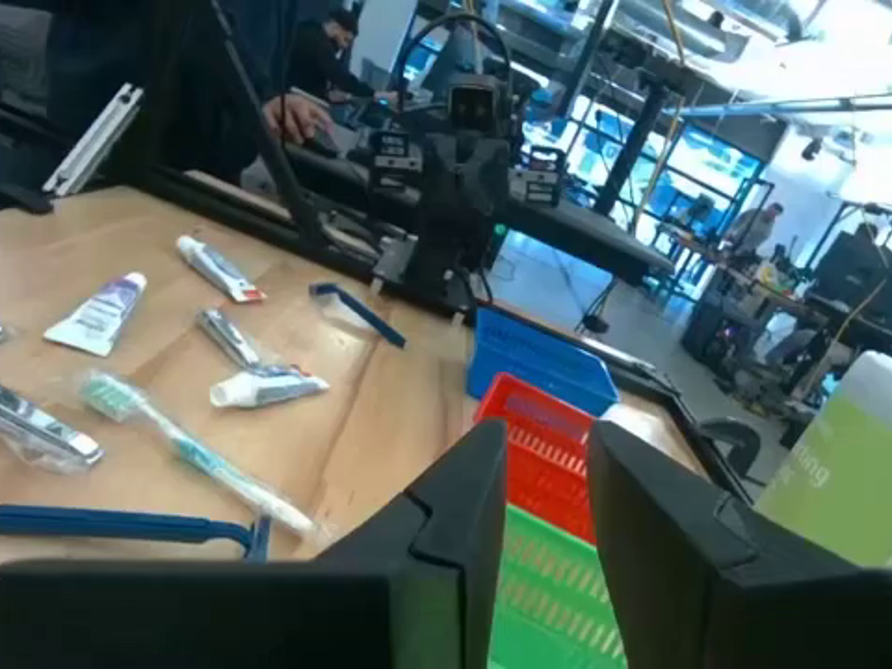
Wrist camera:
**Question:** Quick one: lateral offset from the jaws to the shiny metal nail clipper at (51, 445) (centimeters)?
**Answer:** 23.6 cm to the left

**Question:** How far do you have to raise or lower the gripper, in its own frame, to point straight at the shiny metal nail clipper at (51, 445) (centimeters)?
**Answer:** 10.0 cm down

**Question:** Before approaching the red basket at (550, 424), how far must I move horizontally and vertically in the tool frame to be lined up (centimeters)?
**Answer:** 3.0 cm to the right / 19.4 cm down

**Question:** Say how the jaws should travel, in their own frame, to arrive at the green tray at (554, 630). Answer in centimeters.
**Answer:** 1.8 cm to the right / 21.4 cm down / 15.9 cm forward

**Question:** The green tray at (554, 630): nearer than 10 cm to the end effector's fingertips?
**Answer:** no

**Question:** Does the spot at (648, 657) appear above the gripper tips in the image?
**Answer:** no

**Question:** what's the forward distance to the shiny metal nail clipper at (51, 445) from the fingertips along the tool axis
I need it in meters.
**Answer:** about 0.165 m

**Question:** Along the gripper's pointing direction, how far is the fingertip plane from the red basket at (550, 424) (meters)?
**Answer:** about 0.359 m

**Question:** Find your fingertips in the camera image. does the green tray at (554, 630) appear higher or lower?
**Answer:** lower

